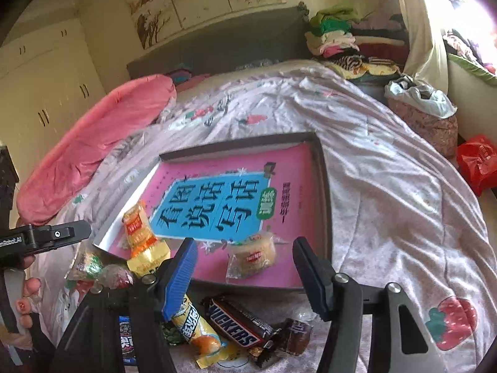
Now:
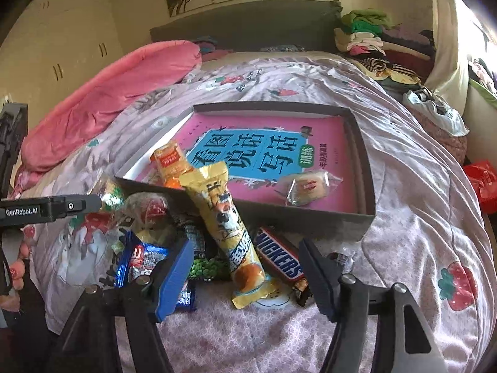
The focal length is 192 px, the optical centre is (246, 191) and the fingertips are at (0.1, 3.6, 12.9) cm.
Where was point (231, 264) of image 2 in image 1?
[184, 336]
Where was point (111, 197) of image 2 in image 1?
[91, 267]
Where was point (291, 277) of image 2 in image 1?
[244, 345]
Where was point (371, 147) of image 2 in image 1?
[343, 175]
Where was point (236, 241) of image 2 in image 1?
[182, 319]
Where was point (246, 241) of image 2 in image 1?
[193, 318]
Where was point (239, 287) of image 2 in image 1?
[197, 352]
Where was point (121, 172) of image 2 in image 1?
[97, 240]
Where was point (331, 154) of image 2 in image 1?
[294, 196]
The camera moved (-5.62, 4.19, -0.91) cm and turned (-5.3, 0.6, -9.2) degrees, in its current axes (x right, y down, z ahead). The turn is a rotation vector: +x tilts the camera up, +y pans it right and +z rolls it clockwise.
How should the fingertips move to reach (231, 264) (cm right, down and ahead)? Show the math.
Match in image 1: (184, 336)
Lens distortion: too large to triangulate
Depth ≈ 13.2 cm
Right of the camera ≈ -1.1 cm
Down from the camera ≈ 5.3 cm
From the fingertips = (right, down, depth) − fingertips = (-1.1, 5.3, 13.2) − (0.1, 3.6, 12.9) = (-1.2, 1.7, 0.3) cm
Is that point where the fingertips would close? maybe
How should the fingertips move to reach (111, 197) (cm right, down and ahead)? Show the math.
Match in image 1: (91, 267)
Lens distortion: too large to triangulate
Depth ≈ 18.9 cm
Right of the camera ≈ -16.1 cm
Down from the camera ≈ 0.8 cm
From the fingertips = (right, down, depth) − fingertips = (-16.1, 0.8, 18.9) − (0.1, 3.6, 12.9) = (-16.2, -2.8, 6.0) cm
Is that point where the fingertips would close? no
